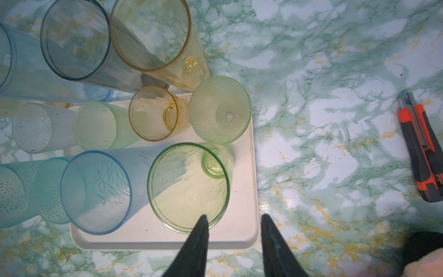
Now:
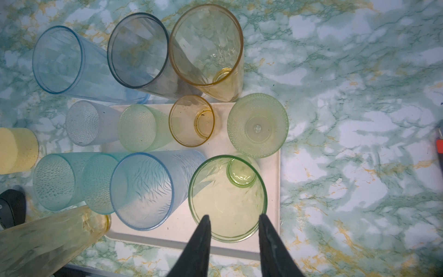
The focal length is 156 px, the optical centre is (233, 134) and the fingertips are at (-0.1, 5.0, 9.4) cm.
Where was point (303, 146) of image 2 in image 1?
[275, 129]
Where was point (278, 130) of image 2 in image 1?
[244, 114]
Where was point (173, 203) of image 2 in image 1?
[132, 201]
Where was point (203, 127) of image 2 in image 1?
[172, 121]
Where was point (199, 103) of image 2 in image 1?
[165, 95]
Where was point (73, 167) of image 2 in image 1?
[23, 177]
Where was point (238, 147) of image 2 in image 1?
[203, 136]
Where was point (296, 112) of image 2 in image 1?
[267, 96]
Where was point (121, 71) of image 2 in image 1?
[62, 63]
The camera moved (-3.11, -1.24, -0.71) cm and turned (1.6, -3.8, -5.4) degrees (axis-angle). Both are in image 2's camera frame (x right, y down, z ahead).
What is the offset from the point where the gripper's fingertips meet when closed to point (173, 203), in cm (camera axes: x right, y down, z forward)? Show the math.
Same point in image 1: (132, 201)
Lens distortion: small
Corrected for the turn = (132, 201) rotated by (-1.6, 3.8, 5.4) degrees = (139, 194)
Disparity in x = 139 − 173 = -34 px
Pixels from centre = 139 − 233 = -94 px
Depth = (focal length × move right − pixels from centre × move ahead) ÷ disparity = (156 × (-3.11) − (-94) × (-0.71)) ÷ (-34) = (-485.16 − 66.74) ÷ (-34) = -551.9 ÷ (-34) = 16.2 cm
Right of the camera ≈ -6.4 cm
Down from the camera ≈ 6.8 cm
Offset = (right, down, depth) − fingertips = (-6.4, 6.8, 16.2) − (-0.1, 5.0, 9.4) = (-6.3, 1.8, 6.8) cm
Between the fingers? no
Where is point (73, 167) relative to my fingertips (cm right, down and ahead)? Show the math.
Same point in image 1: (23, 177)
Lens distortion: small
Corrected for the turn = (23, 177) rotated by (-1.6, 3.8, 5.4) degrees = (46, 160)
Disparity in x = 46 − 73 = -27 px
Pixels from centre = 46 − 233 = -187 px
Depth = (focal length × move right − pixels from centre × move ahead) ÷ disparity = (156 × (-3.11) − (-187) × (-0.71)) ÷ (-27) = (-485.16 − 132.77) ÷ (-27) = -617.93 ÷ (-27) = 22.9 cm
Right of the camera ≈ -23.7 cm
Down from the camera ≈ 4.6 cm
Offset = (right, down, depth) − fingertips = (-23.7, 4.6, 22.9) − (-0.1, 5.0, 9.4) = (-23.6, -0.4, 13.5) cm
Between the fingers? no
